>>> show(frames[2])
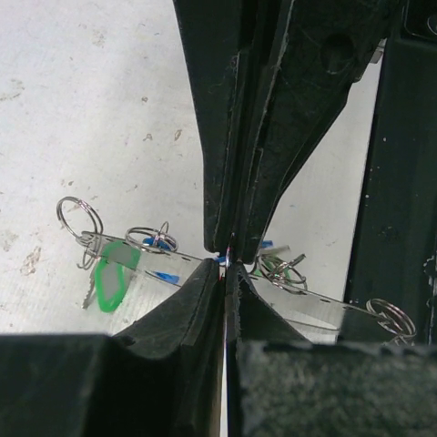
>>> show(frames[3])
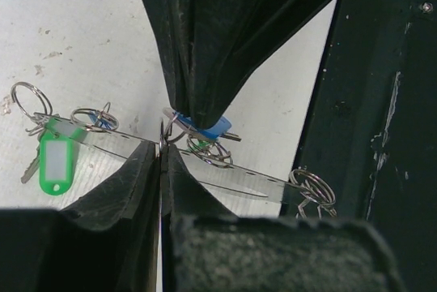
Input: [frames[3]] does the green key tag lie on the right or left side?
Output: left
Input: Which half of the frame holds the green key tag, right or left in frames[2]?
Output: left
